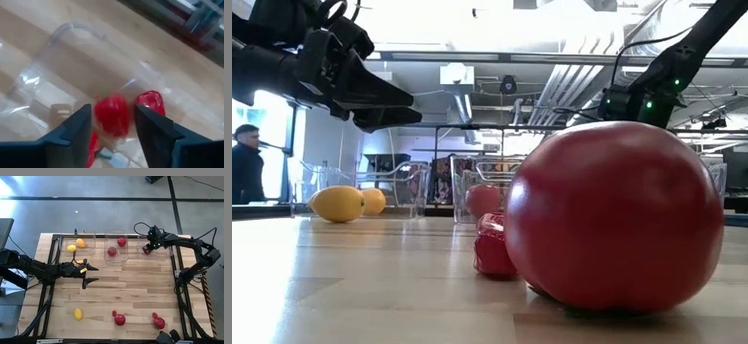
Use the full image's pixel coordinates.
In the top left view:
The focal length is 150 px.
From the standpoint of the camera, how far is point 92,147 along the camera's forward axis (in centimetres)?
13.0

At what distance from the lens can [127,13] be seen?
0.523ft

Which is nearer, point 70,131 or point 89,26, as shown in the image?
point 70,131

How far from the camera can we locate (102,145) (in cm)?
14.5

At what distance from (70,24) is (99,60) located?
0.160ft

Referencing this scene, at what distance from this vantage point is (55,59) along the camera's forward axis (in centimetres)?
15.0

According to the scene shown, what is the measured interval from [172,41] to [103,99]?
93 mm

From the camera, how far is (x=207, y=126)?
161mm

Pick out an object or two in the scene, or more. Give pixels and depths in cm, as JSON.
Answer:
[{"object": "blurred small red berry", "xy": [111, 116], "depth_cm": 13.6}]

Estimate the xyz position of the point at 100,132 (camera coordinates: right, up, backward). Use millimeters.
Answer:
(-11, -47, -148)

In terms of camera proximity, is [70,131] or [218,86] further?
[218,86]

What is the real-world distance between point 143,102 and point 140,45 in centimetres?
6.0

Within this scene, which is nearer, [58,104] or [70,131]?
[70,131]

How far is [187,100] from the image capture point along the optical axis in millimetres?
160

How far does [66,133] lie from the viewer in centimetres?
6.1

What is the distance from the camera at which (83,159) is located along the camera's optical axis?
77 mm

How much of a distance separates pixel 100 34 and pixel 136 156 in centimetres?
12.8

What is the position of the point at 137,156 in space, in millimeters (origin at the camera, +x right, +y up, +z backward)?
(25, -71, -152)
